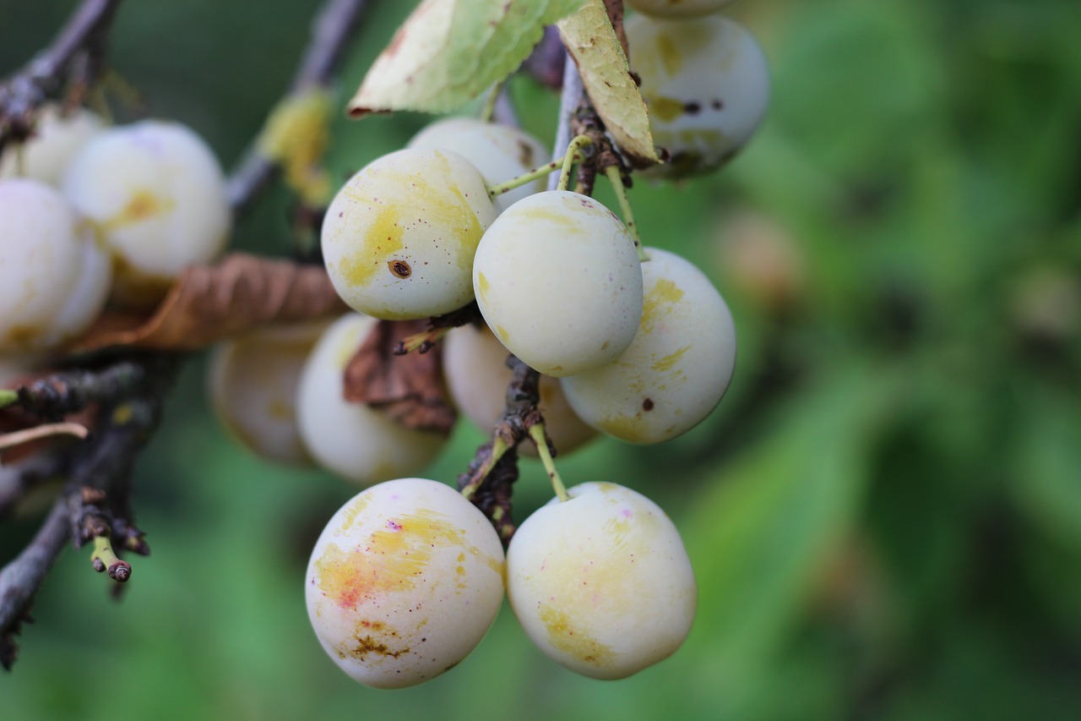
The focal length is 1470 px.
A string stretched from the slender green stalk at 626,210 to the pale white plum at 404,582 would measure 6.4 cm.
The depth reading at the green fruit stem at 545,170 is 21.5 cm.
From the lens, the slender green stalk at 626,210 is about 22.0 cm away.
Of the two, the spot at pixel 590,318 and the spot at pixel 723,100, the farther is the spot at pixel 723,100.
